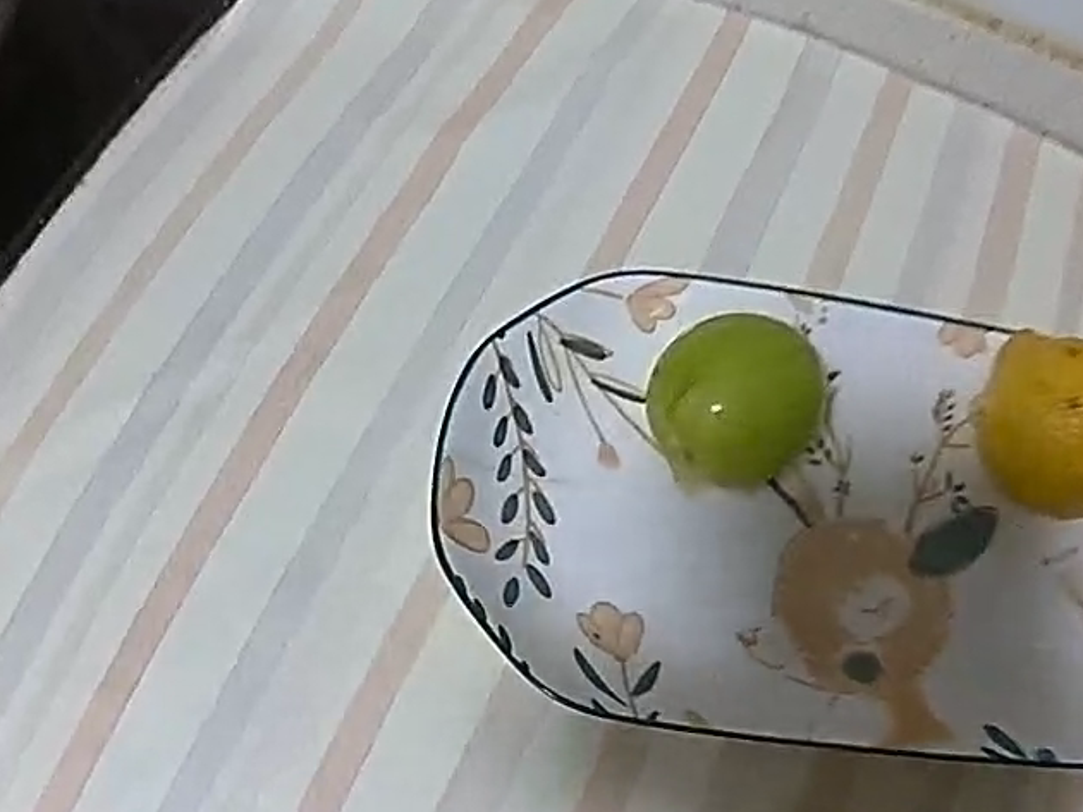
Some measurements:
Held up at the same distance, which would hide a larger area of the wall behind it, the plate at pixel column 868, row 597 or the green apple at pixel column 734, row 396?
the plate

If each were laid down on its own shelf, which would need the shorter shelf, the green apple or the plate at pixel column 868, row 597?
the green apple

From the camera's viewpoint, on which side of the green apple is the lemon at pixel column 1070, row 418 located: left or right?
right

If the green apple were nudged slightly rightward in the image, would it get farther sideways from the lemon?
no

